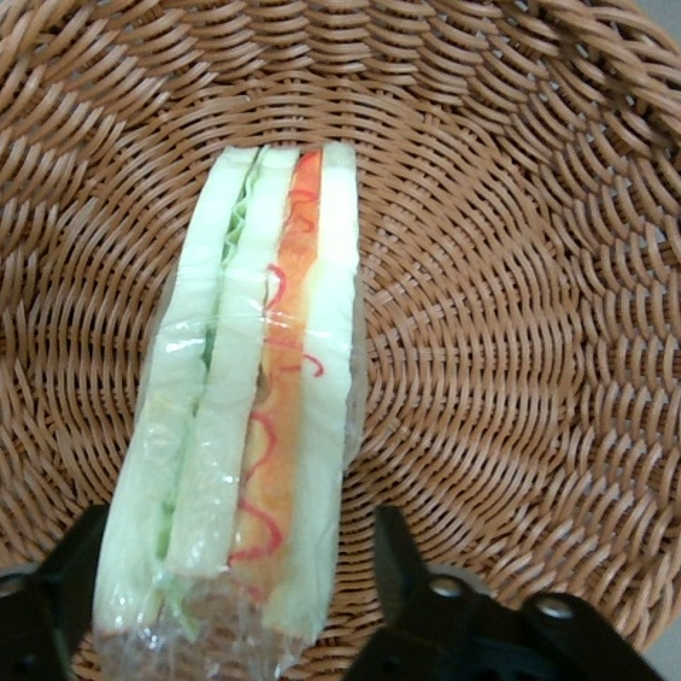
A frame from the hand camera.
distance, fingertips to the round reddish-brown woven basket near (x=548, y=159) (cm):
16.2
